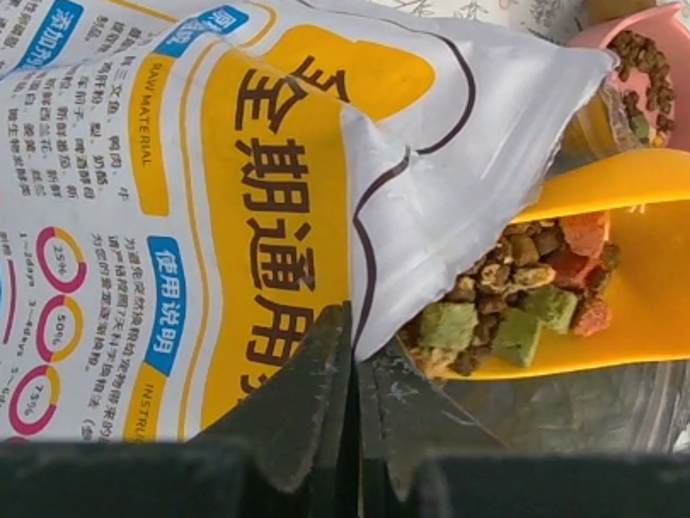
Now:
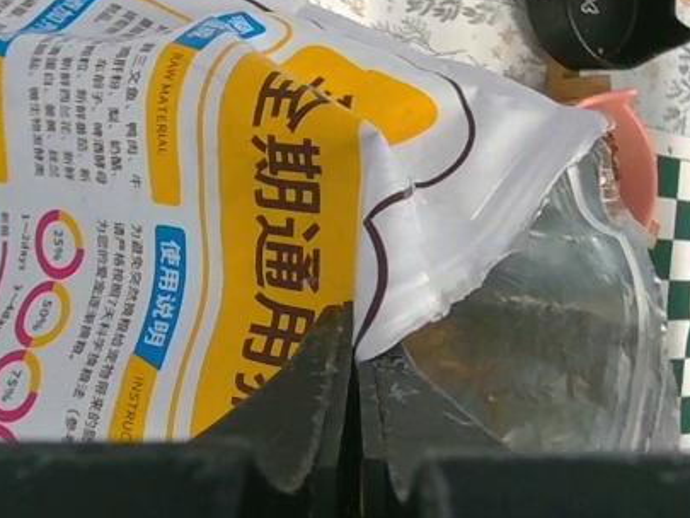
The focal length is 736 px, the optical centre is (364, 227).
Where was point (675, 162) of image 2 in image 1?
out of view
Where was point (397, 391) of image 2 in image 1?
on the gripper
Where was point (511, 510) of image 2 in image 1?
on the gripper
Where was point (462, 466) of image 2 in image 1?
on the gripper
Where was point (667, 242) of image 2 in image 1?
out of view
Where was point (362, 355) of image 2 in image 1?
on the gripper
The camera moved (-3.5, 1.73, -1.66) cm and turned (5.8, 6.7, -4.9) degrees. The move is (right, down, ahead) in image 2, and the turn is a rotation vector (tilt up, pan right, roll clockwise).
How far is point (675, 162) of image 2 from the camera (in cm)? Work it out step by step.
Same point in image 1: out of view, so can't triangulate
Depth by eye: about 66.6 cm
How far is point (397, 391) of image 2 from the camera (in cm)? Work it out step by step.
Same point in image 1: it moves with the camera, so can't triangulate
Depth by eye: about 9.6 cm
